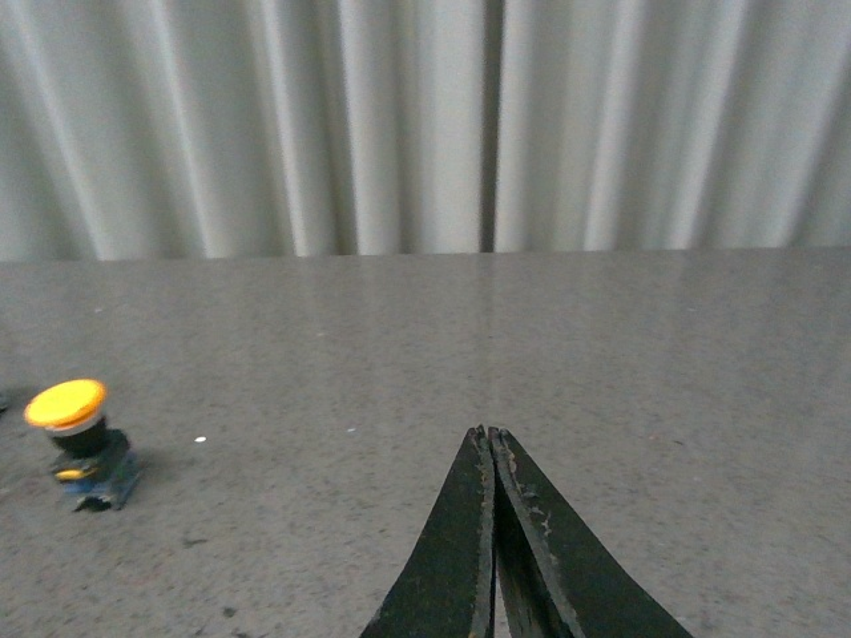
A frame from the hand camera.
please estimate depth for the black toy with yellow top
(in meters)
0.308 metres
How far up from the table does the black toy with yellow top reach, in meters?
0.077 metres
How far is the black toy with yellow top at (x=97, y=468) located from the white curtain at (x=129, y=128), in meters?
0.501 metres
